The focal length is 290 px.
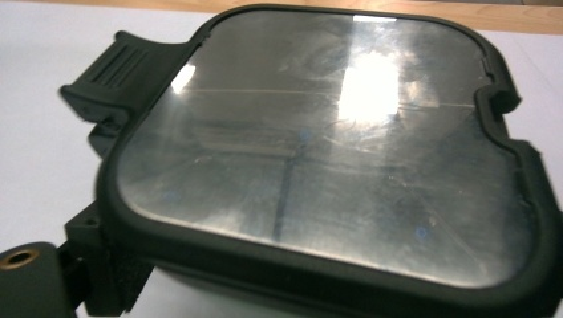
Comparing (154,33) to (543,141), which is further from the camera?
(154,33)

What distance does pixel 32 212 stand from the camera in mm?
142

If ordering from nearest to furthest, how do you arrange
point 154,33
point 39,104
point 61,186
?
point 61,186, point 39,104, point 154,33

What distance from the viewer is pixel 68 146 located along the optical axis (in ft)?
0.548

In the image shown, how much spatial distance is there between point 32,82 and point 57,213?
0.404 ft

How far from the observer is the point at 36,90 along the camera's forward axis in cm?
19.9

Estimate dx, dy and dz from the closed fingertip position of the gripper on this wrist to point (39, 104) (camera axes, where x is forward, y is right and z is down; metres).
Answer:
(0.078, -0.169, -0.043)

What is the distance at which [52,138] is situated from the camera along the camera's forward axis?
171 mm

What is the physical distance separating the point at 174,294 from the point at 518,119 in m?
0.201

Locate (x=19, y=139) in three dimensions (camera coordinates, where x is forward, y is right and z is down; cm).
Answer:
(17.1, -15.6, -1.1)

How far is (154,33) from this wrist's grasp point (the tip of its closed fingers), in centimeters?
20.0

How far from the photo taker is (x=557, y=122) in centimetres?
16.1

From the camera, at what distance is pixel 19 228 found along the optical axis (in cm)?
13.7

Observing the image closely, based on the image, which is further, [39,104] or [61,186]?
[39,104]

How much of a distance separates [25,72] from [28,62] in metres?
0.012

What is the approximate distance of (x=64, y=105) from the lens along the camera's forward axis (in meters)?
0.188

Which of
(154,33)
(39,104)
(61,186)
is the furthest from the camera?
(154,33)

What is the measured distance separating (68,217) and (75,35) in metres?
0.182

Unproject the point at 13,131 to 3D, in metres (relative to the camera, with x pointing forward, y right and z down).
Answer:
(0.176, -0.163, -0.017)

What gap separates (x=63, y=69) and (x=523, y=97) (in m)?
0.313

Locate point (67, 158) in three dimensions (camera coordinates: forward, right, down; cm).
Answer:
(16.2, -12.1, 0.0)

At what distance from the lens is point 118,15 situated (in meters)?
0.259

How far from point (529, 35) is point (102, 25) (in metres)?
0.338

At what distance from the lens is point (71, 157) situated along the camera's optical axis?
6.37 inches

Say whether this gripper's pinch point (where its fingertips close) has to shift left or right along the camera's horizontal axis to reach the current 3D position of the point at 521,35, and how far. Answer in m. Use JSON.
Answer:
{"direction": "right", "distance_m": 0.165}
